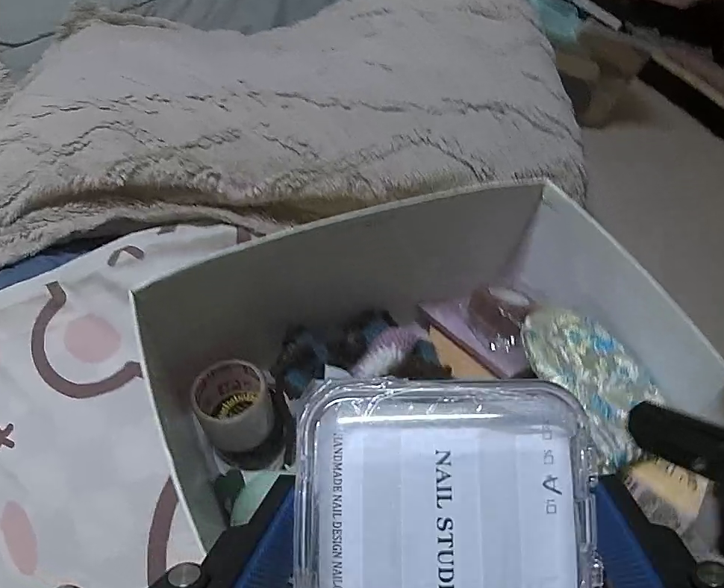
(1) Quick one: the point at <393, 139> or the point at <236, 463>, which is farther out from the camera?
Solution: the point at <393, 139>
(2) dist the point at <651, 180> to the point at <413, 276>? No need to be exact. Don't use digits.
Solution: five hundred thirty-three millimetres
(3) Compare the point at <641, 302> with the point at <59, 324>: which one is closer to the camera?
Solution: the point at <641, 302>
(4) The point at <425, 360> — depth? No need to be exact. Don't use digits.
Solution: two hundred seventy-four millimetres
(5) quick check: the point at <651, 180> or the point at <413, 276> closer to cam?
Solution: the point at <413, 276>
